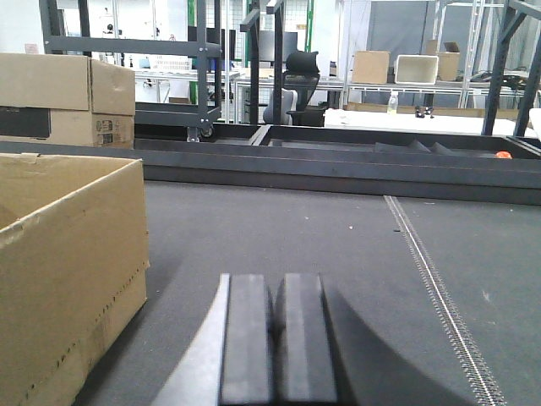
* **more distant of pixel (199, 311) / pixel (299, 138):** pixel (299, 138)
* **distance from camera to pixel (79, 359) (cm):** 40.3
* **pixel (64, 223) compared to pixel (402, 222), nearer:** pixel (64, 223)
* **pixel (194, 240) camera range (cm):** 74.3
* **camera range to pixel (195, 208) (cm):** 88.7
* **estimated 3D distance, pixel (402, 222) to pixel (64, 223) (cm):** 66.2
